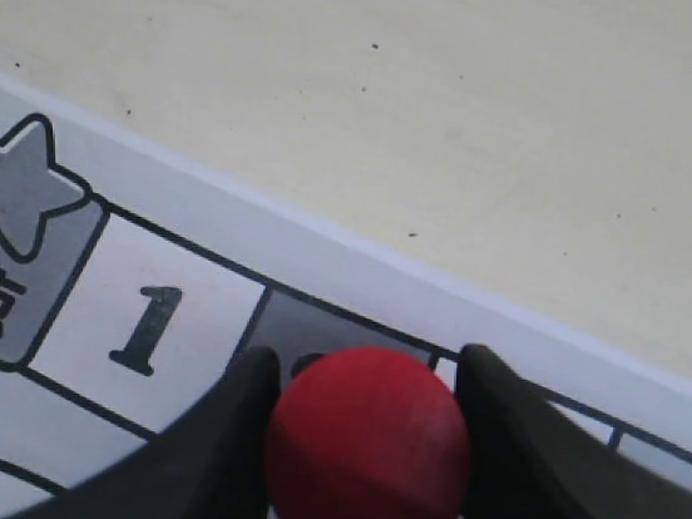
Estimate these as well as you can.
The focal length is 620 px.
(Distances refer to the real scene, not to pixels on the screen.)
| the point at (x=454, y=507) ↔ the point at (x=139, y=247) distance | 10.4 cm. |
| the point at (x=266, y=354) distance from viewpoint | 11.4 cm. |
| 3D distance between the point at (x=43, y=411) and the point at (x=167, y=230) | 5.3 cm. |
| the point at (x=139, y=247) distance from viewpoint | 16.2 cm. |
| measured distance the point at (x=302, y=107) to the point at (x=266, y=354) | 8.1 cm. |
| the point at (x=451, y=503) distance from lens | 9.8 cm. |
